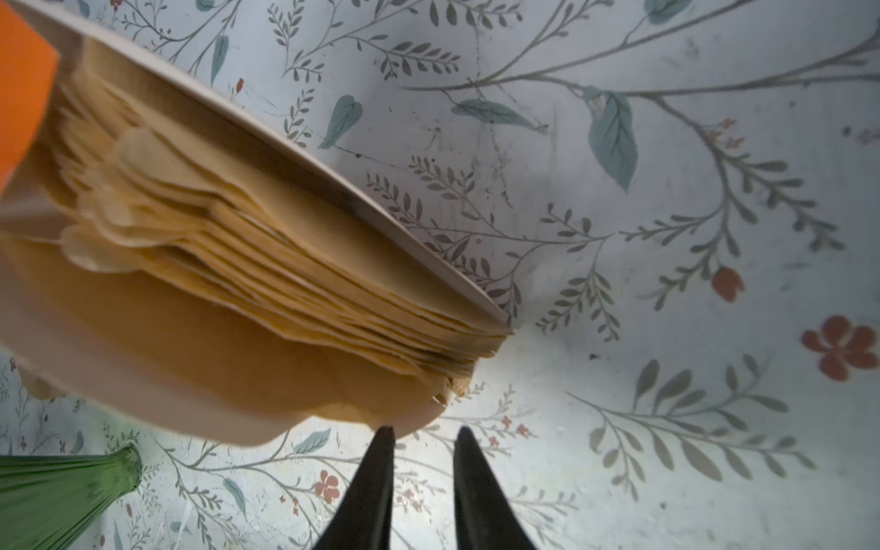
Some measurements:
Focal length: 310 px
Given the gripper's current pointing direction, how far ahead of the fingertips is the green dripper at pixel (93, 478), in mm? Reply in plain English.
Along where the gripper points, the separation between its tips and the green dripper at pixel (93, 478) is 64 mm.
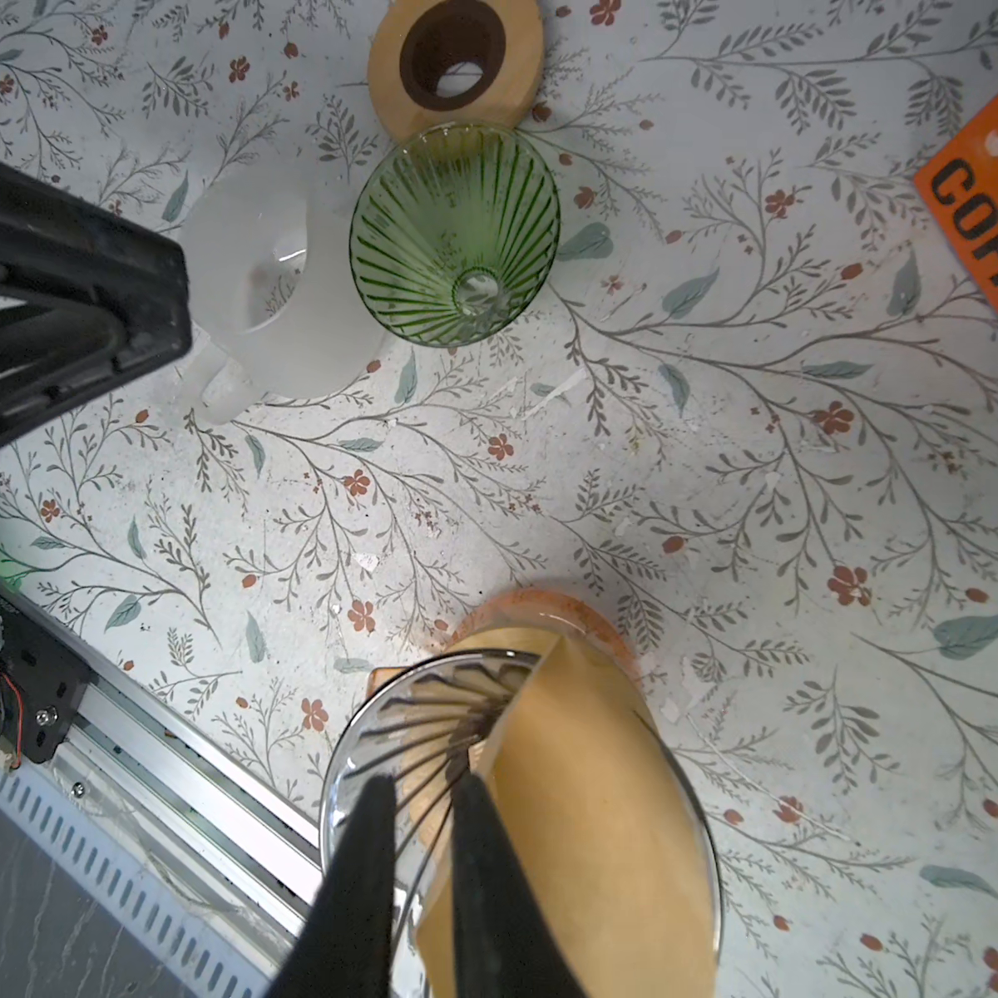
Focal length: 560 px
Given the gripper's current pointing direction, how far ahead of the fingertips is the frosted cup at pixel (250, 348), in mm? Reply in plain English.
Along where the gripper points, the separation between its tips and the frosted cup at pixel (250, 348) is 216 mm.
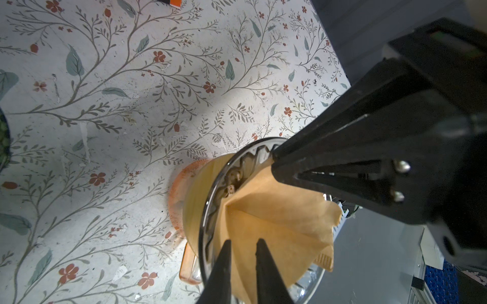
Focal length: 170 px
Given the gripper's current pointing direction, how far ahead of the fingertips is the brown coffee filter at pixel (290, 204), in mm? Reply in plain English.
Along where the gripper points, the separation between its tips and the brown coffee filter at pixel (290, 204) is 43 mm.
